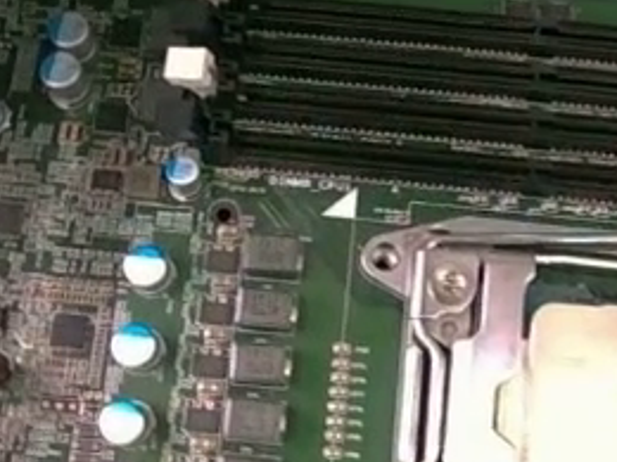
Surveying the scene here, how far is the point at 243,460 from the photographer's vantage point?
16.8 cm

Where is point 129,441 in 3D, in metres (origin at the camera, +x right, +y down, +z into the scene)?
(-0.032, 0.037, 0.167)

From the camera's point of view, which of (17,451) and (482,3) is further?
(482,3)

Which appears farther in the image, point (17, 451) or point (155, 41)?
point (155, 41)

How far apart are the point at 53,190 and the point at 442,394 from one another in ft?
0.280

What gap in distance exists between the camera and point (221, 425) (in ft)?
0.569

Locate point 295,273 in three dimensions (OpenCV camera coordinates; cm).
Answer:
(-0.2, 0.8, 17.7)

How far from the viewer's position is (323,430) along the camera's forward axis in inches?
6.90

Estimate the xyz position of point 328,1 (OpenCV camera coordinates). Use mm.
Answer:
(4, -47, 193)

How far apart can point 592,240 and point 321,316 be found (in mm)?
54

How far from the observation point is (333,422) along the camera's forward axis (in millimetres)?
175

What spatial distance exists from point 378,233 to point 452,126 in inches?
1.02

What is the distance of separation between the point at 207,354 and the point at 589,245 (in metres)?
0.076

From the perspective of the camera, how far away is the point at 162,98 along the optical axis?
174 millimetres

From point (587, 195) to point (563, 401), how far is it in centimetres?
4.2

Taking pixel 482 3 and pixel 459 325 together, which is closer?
pixel 459 325

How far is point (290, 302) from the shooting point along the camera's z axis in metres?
0.175

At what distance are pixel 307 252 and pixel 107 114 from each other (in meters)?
0.049

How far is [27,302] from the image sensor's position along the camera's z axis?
18.2cm

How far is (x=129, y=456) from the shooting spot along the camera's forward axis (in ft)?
0.570

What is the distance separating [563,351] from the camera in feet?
0.563
